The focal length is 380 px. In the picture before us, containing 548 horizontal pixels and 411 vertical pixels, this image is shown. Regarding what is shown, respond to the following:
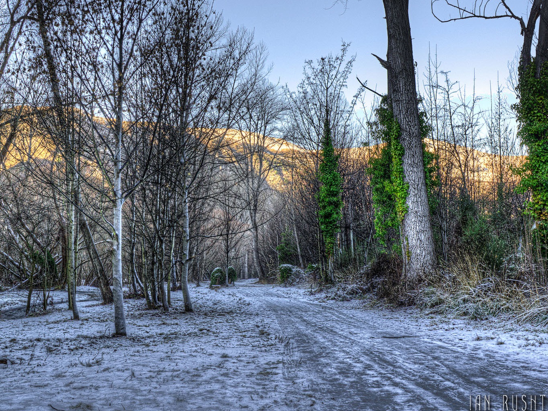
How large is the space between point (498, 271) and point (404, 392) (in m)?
6.37

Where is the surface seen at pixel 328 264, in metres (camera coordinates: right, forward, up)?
(2.21, 15.92, -2.42)

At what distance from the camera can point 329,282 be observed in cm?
1535

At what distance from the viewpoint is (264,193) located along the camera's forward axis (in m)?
31.9

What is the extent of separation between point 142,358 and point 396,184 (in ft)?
27.4

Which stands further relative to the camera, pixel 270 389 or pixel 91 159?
pixel 91 159

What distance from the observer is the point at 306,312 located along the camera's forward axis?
8.28 m

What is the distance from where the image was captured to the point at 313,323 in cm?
643

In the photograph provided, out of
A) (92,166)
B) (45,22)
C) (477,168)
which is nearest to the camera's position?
(45,22)

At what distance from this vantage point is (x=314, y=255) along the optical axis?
2113cm

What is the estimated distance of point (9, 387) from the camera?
2617 mm

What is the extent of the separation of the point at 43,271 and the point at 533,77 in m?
12.4

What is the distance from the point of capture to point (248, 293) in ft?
49.8

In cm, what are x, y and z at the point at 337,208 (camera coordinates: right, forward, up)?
(260, 1622, -11)

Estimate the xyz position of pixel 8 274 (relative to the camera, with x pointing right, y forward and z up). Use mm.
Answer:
(-10813, 14740, -2817)

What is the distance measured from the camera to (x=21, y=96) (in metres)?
7.26

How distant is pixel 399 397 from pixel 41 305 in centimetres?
1004

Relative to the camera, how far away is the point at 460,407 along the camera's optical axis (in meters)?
2.49

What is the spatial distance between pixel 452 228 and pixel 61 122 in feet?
33.8

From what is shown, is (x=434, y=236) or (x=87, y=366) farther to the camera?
(x=434, y=236)

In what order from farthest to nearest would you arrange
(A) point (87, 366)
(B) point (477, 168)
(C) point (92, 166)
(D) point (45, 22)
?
(B) point (477, 168) → (C) point (92, 166) → (D) point (45, 22) → (A) point (87, 366)

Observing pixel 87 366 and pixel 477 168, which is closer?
pixel 87 366

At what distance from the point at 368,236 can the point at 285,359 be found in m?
14.5
